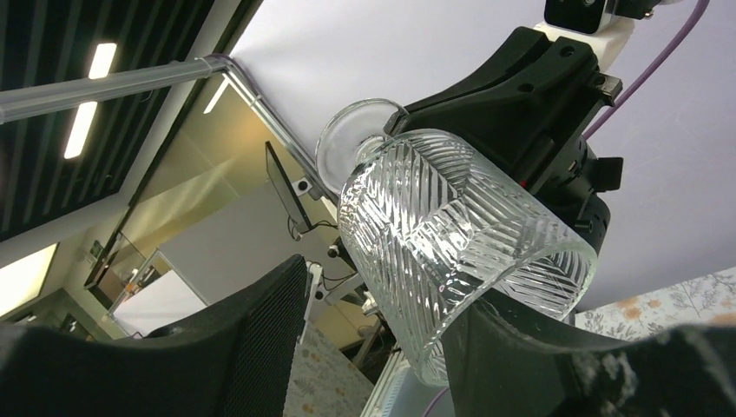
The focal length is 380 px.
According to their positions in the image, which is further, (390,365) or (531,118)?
(390,365)

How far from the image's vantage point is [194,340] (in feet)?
0.203

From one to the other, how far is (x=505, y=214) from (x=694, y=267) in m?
0.782

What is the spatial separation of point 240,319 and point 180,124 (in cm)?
377.6

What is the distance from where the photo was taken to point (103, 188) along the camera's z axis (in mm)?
3692

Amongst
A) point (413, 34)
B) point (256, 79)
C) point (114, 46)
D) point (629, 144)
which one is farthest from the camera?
point (114, 46)

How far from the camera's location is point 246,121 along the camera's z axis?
10.008 feet

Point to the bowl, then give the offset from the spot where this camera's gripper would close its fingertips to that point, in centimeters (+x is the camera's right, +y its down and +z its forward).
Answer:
(452,231), offset (2.4, -1.3, -4.1)

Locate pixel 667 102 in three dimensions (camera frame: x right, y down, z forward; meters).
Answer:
(0.464, -0.172, 0.582)

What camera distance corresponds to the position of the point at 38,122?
2.409 metres

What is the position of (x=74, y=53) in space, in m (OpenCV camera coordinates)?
(-1.665, -0.892, 2.077)

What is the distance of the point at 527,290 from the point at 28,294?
17.545 feet

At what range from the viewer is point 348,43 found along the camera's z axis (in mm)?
763

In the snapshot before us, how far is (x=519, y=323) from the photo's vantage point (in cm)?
7.7

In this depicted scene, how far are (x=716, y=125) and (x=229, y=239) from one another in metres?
2.392

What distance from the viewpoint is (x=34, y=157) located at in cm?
263.6

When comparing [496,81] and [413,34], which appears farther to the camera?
[413,34]

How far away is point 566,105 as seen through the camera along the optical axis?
0.219 meters
